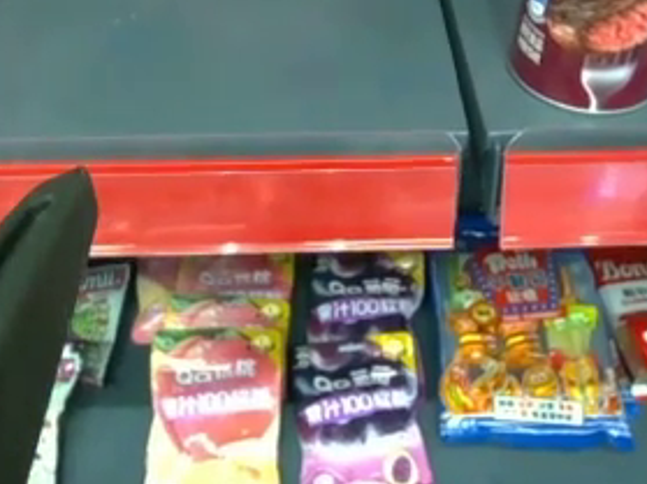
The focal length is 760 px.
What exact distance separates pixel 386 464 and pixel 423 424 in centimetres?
5.1

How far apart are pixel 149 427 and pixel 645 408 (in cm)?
43.2

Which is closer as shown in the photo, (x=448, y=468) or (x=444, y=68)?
(x=444, y=68)

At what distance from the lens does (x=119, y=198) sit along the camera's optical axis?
11.61 inches

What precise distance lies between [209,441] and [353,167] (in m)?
0.403

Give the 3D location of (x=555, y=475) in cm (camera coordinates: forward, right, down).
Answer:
(62.5, 19.4, 19.5)

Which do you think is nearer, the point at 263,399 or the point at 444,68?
the point at 444,68

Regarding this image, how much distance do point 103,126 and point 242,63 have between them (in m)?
0.066

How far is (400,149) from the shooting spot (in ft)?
0.955

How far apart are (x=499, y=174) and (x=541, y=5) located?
2.64 inches

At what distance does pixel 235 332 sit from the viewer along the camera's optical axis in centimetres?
67.0

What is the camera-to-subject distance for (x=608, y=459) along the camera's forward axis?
633 millimetres

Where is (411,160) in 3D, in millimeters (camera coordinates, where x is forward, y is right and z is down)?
(289, 34, -31)

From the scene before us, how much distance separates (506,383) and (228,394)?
0.776ft

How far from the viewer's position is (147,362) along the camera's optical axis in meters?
0.694

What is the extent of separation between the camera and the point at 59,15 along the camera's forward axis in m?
0.355

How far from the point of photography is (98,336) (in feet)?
2.297

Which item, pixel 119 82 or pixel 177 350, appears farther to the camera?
pixel 177 350

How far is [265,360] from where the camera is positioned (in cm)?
65.4

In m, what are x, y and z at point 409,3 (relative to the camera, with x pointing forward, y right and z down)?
(0.358, 0.042, -0.113)

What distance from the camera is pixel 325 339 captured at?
697 millimetres
